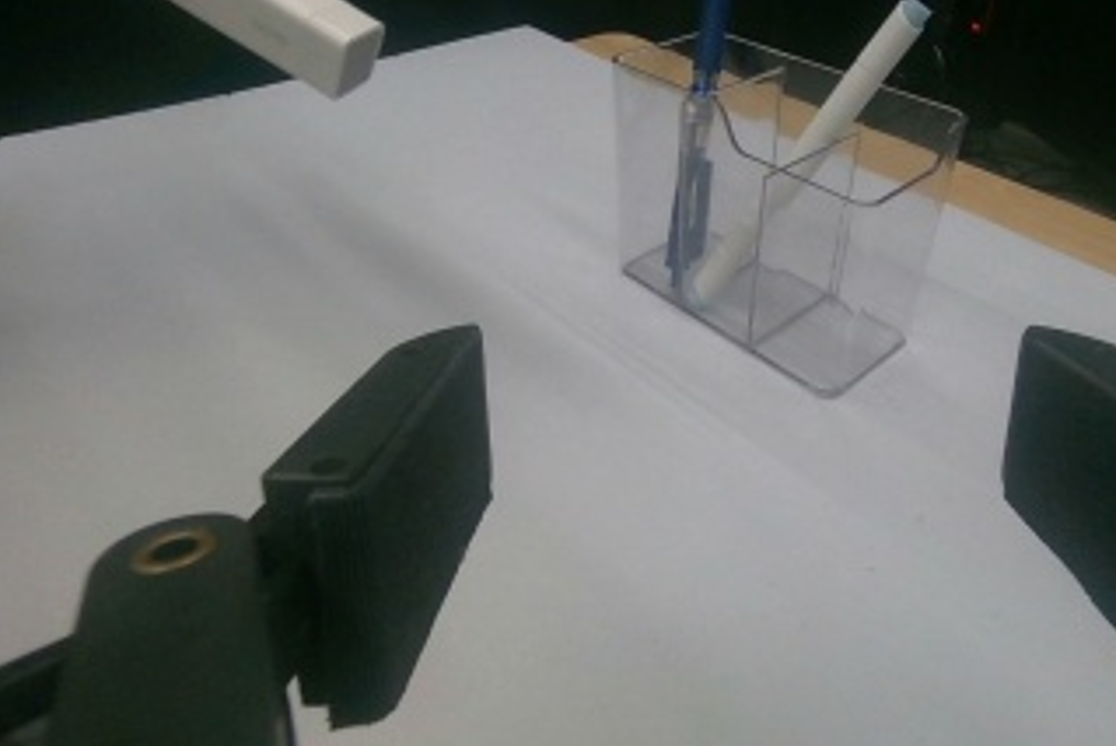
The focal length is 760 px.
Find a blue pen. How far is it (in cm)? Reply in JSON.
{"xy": [694, 176], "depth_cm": 29.5}
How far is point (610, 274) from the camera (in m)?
0.364
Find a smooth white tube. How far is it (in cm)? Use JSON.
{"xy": [883, 54], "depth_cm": 27.3}
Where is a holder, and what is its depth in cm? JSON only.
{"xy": [820, 218], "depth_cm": 25.8}
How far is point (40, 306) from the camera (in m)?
0.329
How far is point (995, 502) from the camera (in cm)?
25.9
